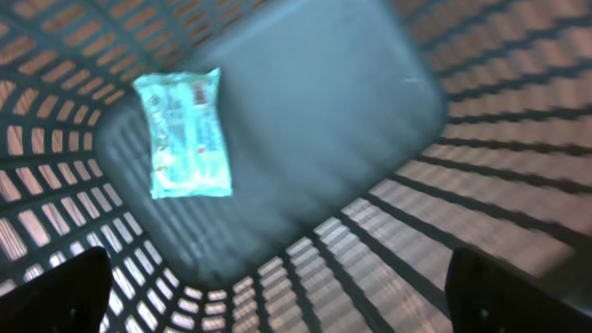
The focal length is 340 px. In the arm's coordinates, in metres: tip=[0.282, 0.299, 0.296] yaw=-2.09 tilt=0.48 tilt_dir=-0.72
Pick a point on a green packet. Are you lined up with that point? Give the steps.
Green packet: pixel (191, 172)
Going straight down, the gripper lands at: (247, 181)
Offset right in the picture ≈ -0.058 m
Offset up in the picture ≈ 0.011 m
Picture right, in the arm's axes = (cos(yaw), sin(yaw)) = (cos(-2.09), sin(-2.09)) = (-0.496, -0.868)
Picture up, in the arm's axes = (-sin(yaw), cos(yaw)) = (0.868, -0.496)
Move = offset right · picture right + offset up · picture up = -0.058 · (-0.496, -0.868) + 0.011 · (0.868, -0.496) = (0.038, 0.045) m
Target = tip + move = (0.282, 0.299) + (0.038, 0.045) = (0.320, 0.344) m
Distance to move = √(0.038² + 0.045²) = 0.059 m
Lined up (within 0.02 m)? 0.059 ≥ 0.02, so no
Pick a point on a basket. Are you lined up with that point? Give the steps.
Basket: pixel (487, 114)
Going straight down, the gripper lands at: (247, 181)
Offset right in the picture ≈ 0.221 m
Offset up in the picture ≈ 0.070 m
Picture right, in the arm's axes = (cos(yaw), sin(yaw)) = (cos(-2.09), sin(-2.09)) = (-0.496, -0.868)
Picture up, in the arm's axes = (-sin(yaw), cos(yaw)) = (0.868, -0.496)
Move = offset right · picture right + offset up · picture up = 0.221 · (-0.496, -0.868) + 0.070 · (0.868, -0.496) = (-0.049, -0.227) m
Target = tip + move = (0.282, 0.299) + (-0.049, -0.227) = (0.233, 0.072) m
Distance to move = √((-0.049)² + (-0.227)²) = 0.232 m
Lined up (within 0.02 m)? 0.232 ≥ 0.02, so no
